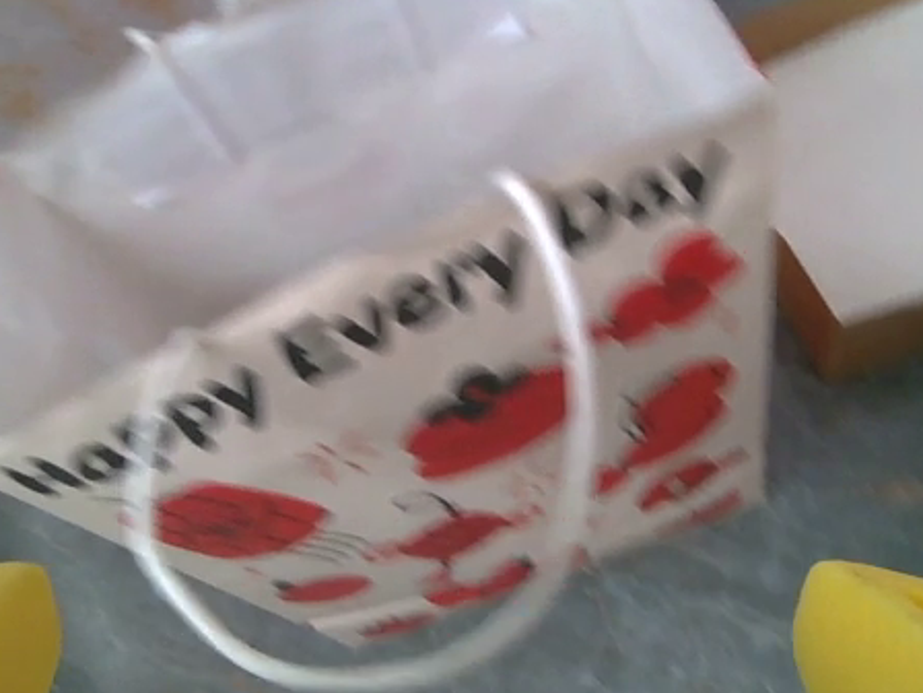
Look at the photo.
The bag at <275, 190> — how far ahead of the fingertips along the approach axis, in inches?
8.9 inches.
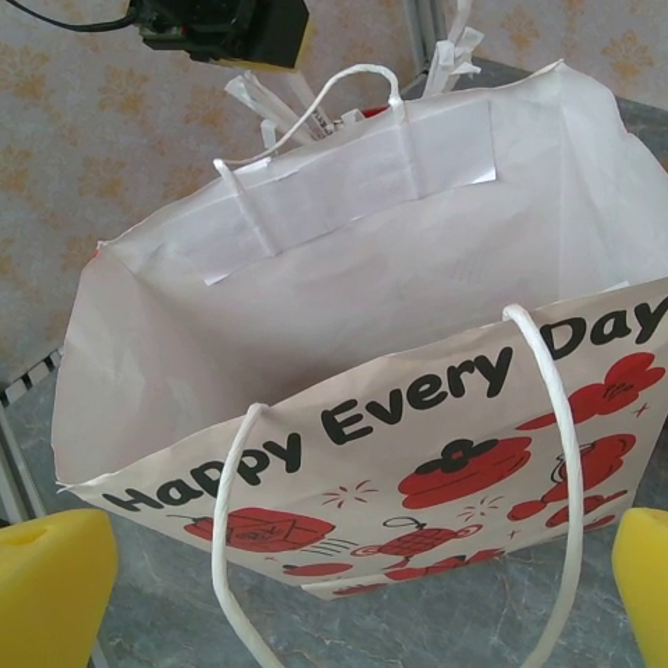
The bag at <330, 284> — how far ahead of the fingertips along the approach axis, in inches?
8.1 inches.
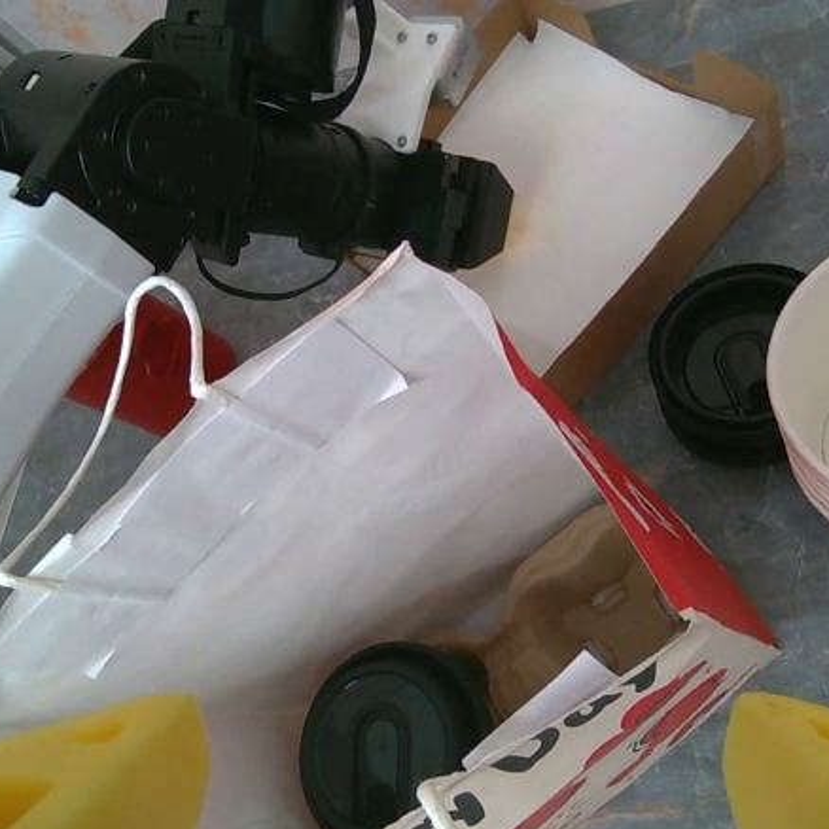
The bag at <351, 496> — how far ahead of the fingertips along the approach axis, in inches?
6.4 inches.
